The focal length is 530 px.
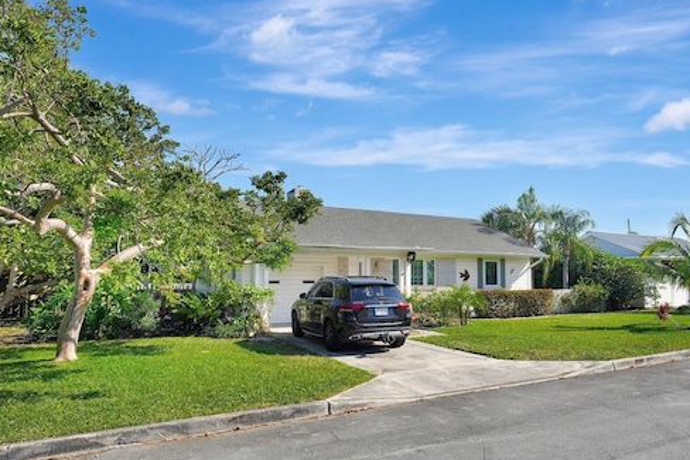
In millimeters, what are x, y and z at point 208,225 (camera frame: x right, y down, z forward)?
(-2561, -70, 10246)

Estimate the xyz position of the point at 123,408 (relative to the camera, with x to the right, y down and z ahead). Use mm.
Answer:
(-2799, 2271, 6858)

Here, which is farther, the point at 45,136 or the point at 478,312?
the point at 478,312

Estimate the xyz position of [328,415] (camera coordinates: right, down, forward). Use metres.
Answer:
(-0.21, 2.48, 7.02)

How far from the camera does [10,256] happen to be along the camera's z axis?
1282cm

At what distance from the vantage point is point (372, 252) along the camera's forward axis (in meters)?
21.6

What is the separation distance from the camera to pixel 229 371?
931cm

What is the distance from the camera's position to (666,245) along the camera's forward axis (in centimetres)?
1709

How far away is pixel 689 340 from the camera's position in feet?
42.1

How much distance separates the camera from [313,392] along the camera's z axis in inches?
298

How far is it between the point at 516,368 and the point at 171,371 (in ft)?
20.5

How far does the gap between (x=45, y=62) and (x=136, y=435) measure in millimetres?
6193

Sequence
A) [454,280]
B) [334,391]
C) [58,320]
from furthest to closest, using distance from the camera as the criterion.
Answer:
[454,280], [58,320], [334,391]

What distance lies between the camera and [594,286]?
2519cm

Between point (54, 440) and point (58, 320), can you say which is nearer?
point (54, 440)

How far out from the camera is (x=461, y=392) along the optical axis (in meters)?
8.13

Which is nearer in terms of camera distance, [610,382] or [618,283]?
[610,382]

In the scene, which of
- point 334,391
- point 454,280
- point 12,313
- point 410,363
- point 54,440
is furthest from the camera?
point 454,280

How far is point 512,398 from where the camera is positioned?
7612 mm

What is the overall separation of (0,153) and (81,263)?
2.80 m

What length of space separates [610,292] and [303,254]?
16.5 m

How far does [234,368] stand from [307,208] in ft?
19.0

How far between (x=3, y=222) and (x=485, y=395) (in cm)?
841
